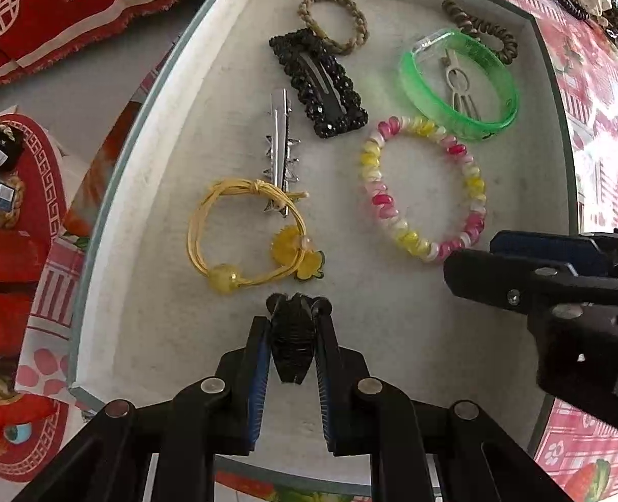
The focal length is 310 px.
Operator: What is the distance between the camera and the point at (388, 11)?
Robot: It's 6.3 inches away.
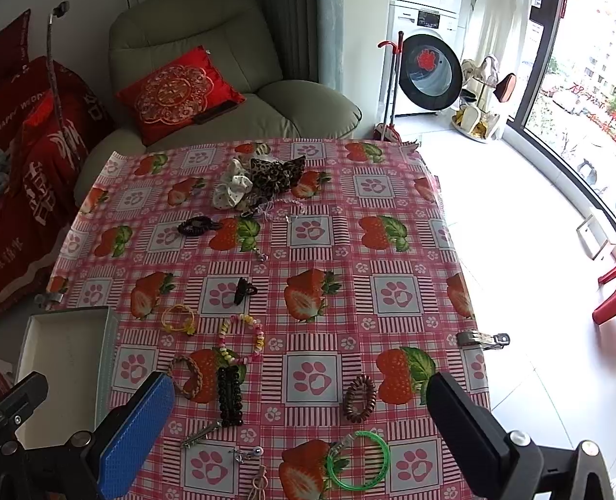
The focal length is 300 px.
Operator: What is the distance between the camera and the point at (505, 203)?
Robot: It's 57.5 inches away.
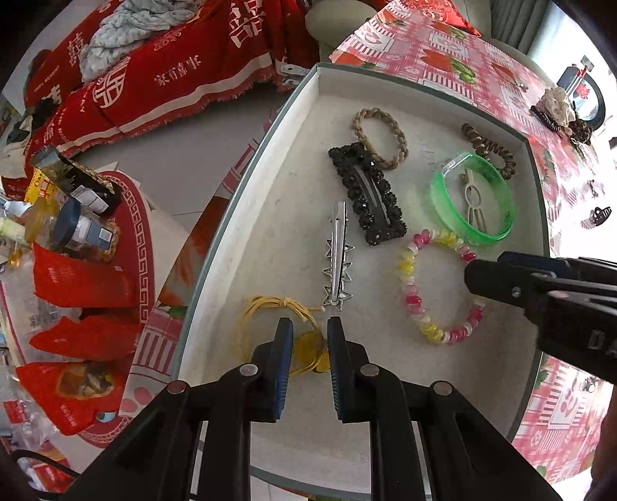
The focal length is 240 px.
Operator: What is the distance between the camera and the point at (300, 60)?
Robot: It's 24.0 inches away.
